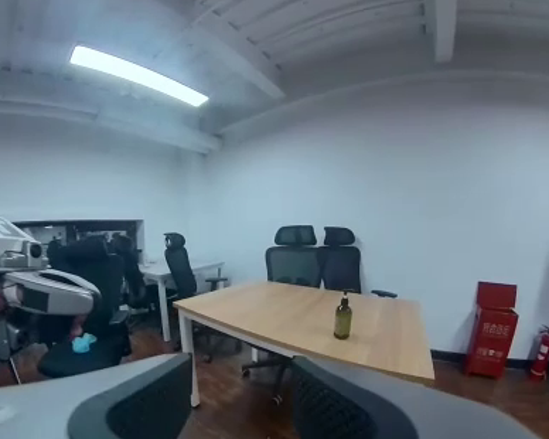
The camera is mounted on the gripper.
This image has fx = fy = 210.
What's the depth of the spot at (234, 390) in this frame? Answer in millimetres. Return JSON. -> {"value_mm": 975}
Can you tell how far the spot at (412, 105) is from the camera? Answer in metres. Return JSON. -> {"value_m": 1.400}
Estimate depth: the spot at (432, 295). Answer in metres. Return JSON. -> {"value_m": 1.283}
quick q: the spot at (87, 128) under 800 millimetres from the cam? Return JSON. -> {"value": false}
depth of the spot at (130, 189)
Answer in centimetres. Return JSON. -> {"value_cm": 212.5}
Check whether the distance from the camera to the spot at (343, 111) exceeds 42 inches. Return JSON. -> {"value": true}
